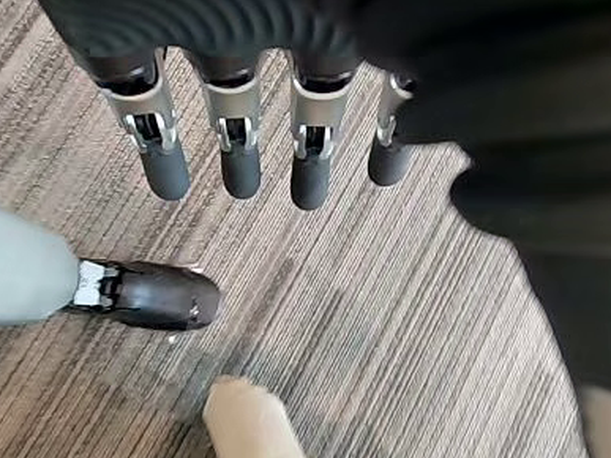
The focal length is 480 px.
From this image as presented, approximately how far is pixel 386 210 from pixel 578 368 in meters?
0.508

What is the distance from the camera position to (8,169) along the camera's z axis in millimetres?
476

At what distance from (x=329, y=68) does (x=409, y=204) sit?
470 mm

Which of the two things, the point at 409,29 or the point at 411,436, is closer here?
the point at 409,29

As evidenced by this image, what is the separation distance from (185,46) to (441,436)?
0.547 meters

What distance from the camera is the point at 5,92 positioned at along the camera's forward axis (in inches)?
19.18

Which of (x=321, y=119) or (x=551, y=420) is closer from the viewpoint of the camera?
(x=321, y=119)

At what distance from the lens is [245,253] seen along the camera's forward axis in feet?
1.731

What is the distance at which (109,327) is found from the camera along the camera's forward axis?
1.590 feet

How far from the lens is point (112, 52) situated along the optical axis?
0.089 metres

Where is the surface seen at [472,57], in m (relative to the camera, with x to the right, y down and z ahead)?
(0.020, -0.020, 0.061)

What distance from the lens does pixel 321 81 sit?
0.136 metres

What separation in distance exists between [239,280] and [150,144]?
38.5 centimetres

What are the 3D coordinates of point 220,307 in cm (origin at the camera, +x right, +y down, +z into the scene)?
(-9.4, 8.5, 51.1)

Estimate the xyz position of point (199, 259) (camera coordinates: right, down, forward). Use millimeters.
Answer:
(-118, 34, 517)

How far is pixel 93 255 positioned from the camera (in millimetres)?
488

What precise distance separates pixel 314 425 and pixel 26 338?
31.8 cm

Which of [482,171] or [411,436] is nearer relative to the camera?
[482,171]

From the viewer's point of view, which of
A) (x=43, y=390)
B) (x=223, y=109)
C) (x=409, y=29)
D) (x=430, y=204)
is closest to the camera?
(x=409, y=29)

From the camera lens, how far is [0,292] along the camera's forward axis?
243 mm

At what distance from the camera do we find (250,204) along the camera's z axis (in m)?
0.536

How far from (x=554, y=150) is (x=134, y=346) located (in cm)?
50.0

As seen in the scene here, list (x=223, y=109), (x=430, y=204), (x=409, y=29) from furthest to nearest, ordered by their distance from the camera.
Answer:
(x=430, y=204)
(x=223, y=109)
(x=409, y=29)
